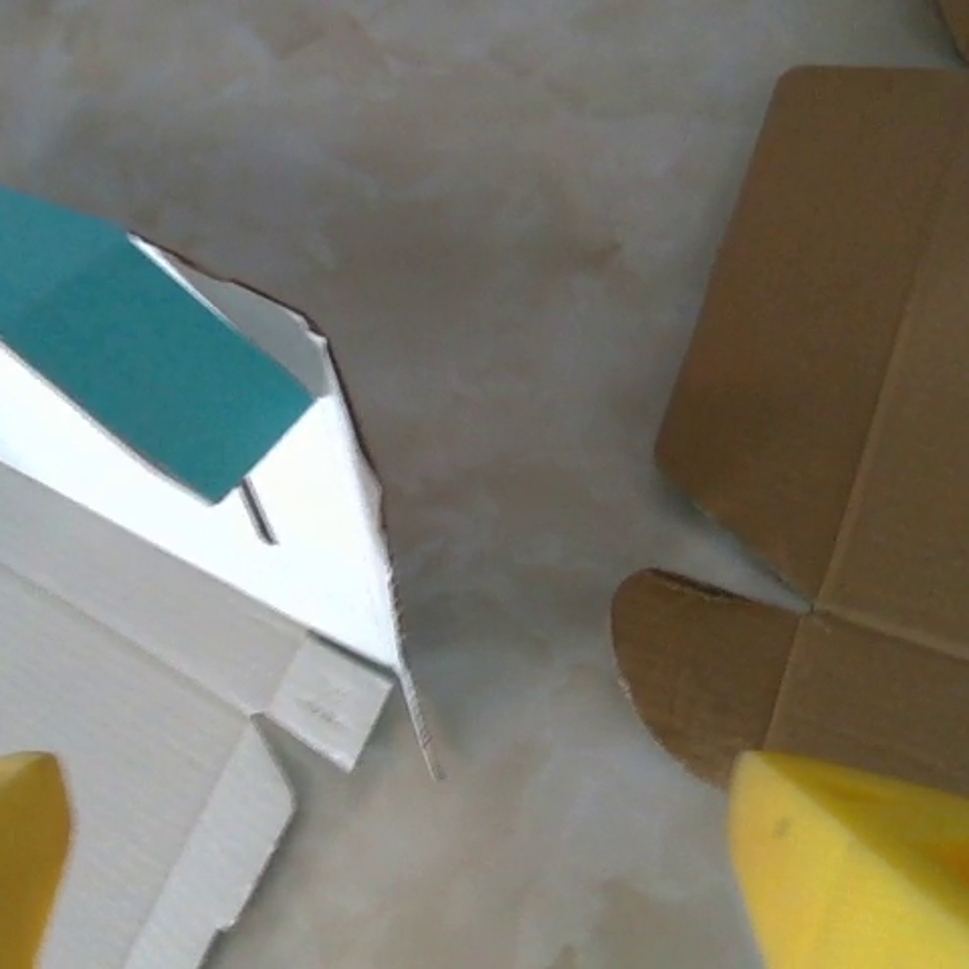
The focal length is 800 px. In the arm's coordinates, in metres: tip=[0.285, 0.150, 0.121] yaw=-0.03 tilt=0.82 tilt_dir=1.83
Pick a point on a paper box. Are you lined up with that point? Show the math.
Paper box: at (850, 422)
Spot straight below the gripper: (527, 776)
Gap right in the image ≈ 0.084 m
Gap up in the image ≈ 0.080 m
Image right, in the arm's axes = (cos(yaw), sin(yaw)) = (cos(-0.03), sin(-0.03)) = (1.000, -0.030)
Image up, in the arm's axes = (-sin(yaw), cos(yaw)) = (0.030, 1.000)
Move = gap right × image right + gap up × image up = 0.084 × (1.000, -0.030) + 0.080 × (0.030, 1.000) = (0.086, 0.077) m
Target = tip + move = (0.285, 0.150) + (0.086, 0.077) = (0.371, 0.227) m
Length of the move = √(0.086² + 0.077²) = 0.115 m
Lined up (within 0.02 m)? 0.115 ≥ 0.02, so no
